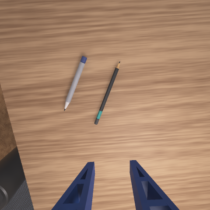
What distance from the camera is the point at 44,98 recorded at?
1.026 ft

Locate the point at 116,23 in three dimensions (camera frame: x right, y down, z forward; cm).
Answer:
(2.3, -15.4, 27.5)

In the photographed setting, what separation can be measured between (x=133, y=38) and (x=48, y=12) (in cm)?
16.4

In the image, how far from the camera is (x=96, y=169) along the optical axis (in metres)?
0.354

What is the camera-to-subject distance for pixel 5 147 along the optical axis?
72.5cm

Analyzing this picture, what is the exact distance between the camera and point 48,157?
347 millimetres

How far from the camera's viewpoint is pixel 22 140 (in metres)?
0.337

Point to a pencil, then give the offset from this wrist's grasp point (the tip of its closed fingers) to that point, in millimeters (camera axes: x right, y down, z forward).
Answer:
(107, 94), offset (0, -69, 192)

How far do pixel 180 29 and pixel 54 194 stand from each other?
46.9 cm

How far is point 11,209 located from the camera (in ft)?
4.034

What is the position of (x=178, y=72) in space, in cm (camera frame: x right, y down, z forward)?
(15.5, -6.7, 29.4)

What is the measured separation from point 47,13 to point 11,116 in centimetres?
21.9

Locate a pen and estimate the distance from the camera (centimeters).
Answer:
[75, 81], 29.2 centimeters

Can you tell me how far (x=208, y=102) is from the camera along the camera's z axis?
0.309 meters

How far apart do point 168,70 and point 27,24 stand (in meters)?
0.286

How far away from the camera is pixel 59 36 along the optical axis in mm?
282
